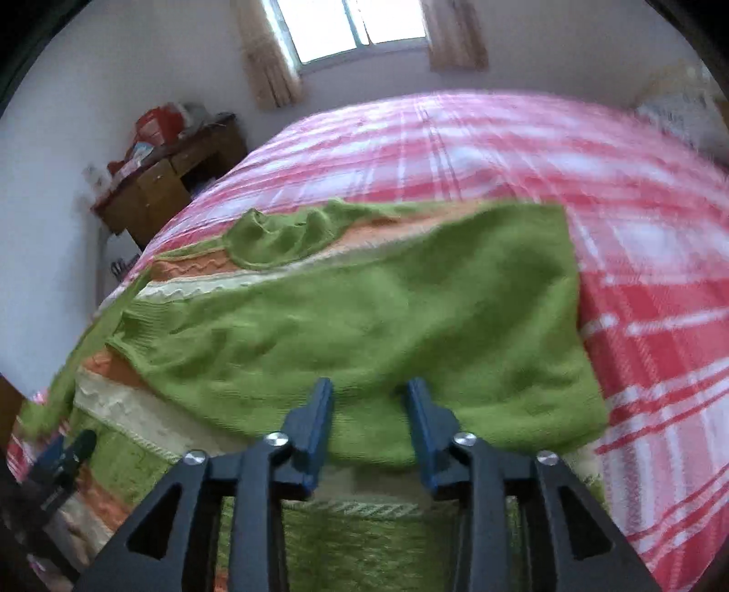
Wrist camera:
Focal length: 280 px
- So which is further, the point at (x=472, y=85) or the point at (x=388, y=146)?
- Farther: the point at (x=472, y=85)
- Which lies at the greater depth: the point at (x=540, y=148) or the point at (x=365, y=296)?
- The point at (x=540, y=148) is the farther one.
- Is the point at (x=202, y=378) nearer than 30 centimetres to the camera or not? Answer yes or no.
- Yes.
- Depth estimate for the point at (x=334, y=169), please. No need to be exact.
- Estimated at 36 centimetres.
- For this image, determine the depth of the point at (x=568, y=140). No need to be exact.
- It's 30 centimetres away.
